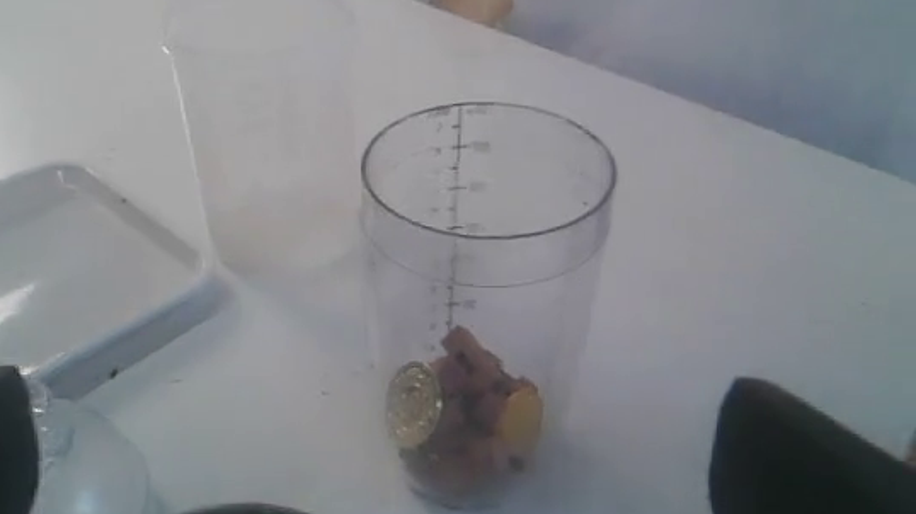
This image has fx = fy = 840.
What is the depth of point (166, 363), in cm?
42.7
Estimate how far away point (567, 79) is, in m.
0.674
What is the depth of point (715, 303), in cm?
45.6
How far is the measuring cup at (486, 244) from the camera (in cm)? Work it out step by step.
True size ≈ 16.3 cm
Endpoints: (479, 505), (491, 103)
Size in the image = √((491 - 479)² + (505 - 103)²) = 402 px
Depth = focal length · true size / size in the image = 840 · 16.3 / 402 = 34.1 cm
